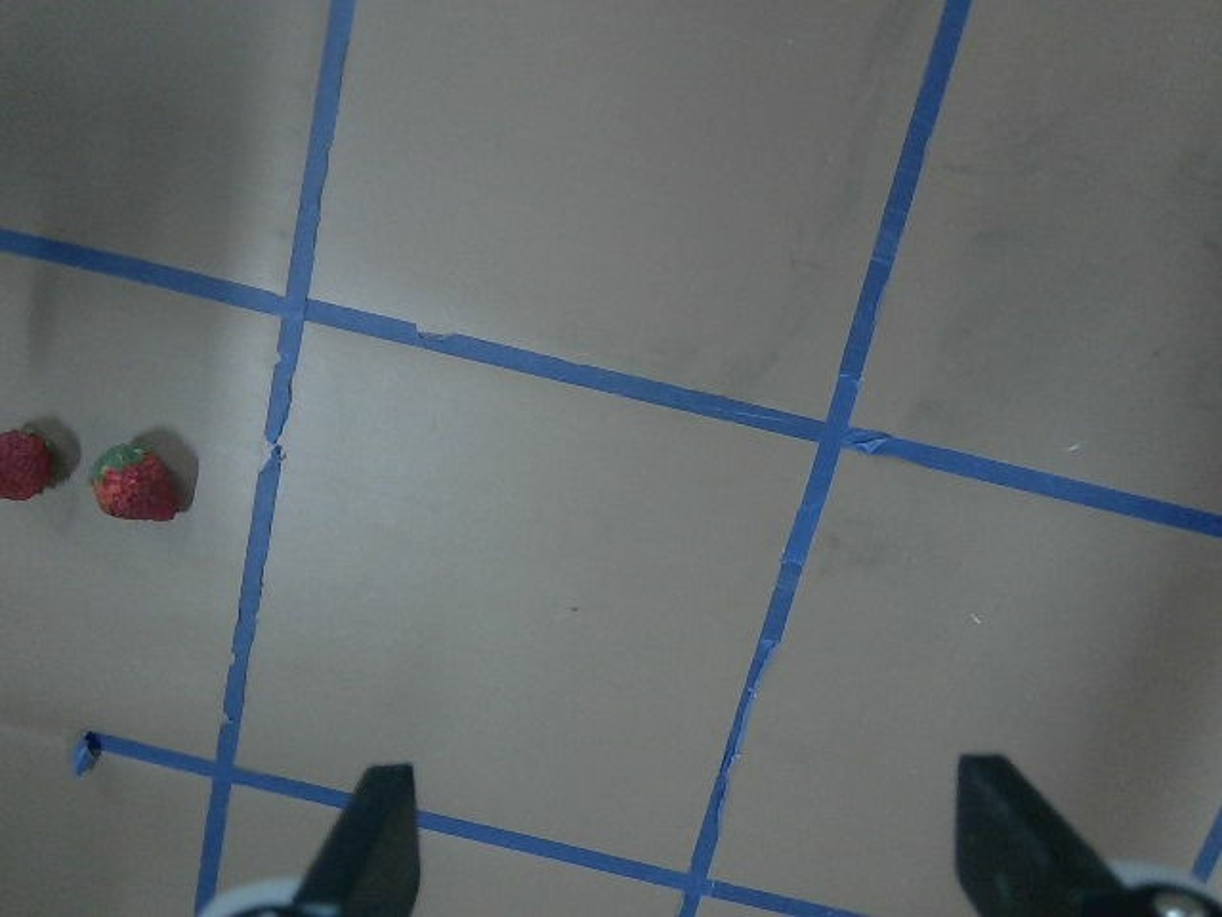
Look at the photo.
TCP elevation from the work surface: 24.3cm
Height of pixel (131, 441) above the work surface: 0.0cm
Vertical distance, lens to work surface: 38.7cm
